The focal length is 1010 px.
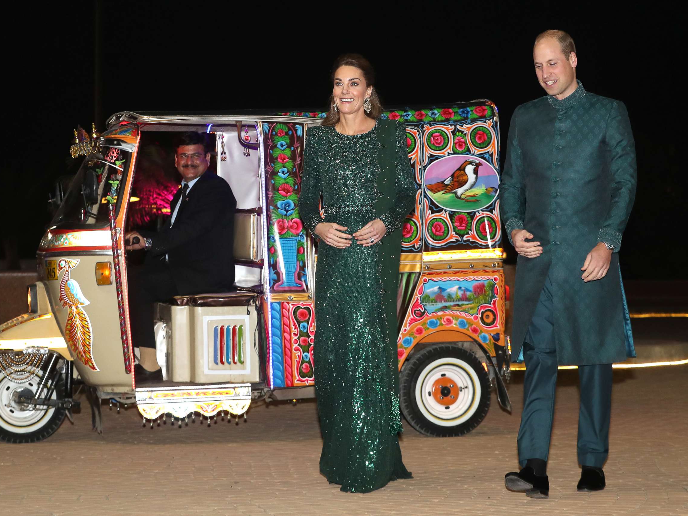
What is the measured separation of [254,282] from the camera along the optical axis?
8477 millimetres

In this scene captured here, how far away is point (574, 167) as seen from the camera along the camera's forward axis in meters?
5.20

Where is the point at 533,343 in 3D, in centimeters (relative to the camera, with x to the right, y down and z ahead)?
(99, 45, 530)

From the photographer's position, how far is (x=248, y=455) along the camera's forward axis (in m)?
6.72

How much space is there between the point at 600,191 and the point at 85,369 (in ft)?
12.3

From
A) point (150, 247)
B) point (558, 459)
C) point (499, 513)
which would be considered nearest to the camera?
point (499, 513)

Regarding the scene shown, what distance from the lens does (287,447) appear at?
23.0 ft

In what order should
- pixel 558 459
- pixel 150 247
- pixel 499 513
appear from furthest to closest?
pixel 150 247 > pixel 558 459 > pixel 499 513

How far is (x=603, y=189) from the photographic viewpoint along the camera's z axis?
523 cm

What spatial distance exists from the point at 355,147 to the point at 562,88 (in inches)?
44.5

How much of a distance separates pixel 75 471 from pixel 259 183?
3086 mm

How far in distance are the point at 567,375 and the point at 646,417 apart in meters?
2.90

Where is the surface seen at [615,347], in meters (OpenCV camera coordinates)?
(1.39, 0.46, 5.20)

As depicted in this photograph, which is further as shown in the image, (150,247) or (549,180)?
(150,247)

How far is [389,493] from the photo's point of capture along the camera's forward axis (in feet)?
17.7

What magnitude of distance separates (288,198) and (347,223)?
5.65 ft

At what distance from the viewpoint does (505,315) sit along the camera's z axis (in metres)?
7.51

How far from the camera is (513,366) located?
1171 cm

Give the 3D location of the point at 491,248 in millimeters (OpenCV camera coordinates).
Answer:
(1073, -67, 7407)

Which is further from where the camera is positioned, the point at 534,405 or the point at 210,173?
the point at 210,173

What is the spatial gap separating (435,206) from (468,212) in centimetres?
24

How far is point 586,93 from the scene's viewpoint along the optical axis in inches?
209
